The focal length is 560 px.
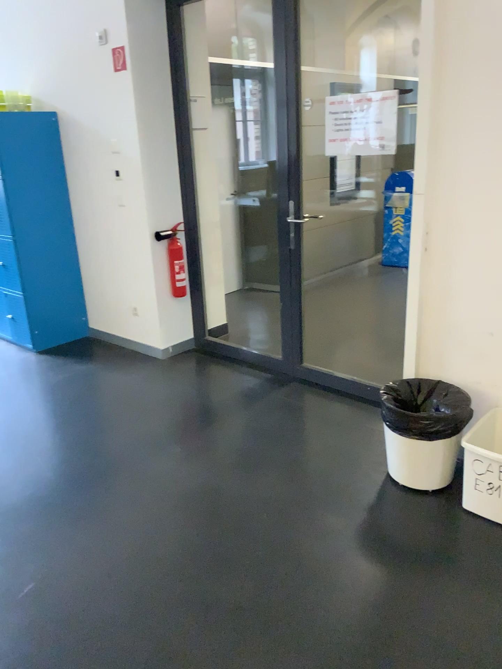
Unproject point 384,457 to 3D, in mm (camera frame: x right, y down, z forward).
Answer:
(632, 612, 2615)

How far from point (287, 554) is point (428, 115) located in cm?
187

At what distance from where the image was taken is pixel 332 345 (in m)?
4.09

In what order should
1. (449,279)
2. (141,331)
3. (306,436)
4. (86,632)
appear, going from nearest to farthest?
(86,632) → (449,279) → (306,436) → (141,331)

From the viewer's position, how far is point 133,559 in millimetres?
2094

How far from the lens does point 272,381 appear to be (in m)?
3.59

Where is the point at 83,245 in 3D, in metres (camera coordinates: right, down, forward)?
(-1.31, -0.64, 4.39)

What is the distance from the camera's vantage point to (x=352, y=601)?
186 centimetres

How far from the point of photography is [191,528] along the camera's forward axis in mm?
2260

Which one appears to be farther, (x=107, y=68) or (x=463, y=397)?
(x=107, y=68)

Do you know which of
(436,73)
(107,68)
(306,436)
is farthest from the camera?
(107,68)

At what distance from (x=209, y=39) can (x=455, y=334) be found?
130 inches

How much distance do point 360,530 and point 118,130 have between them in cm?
295

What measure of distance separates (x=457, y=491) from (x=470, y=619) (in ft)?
2.07

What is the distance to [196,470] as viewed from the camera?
265cm

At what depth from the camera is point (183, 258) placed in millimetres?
4008

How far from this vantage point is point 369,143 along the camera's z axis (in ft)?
9.61

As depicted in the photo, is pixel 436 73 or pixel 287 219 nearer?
pixel 436 73

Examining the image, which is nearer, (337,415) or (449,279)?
(449,279)

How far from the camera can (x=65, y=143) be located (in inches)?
165

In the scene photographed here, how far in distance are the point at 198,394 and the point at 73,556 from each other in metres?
1.46

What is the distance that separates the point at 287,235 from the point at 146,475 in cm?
164

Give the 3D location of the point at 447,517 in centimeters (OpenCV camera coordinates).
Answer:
(79, 77, 224)
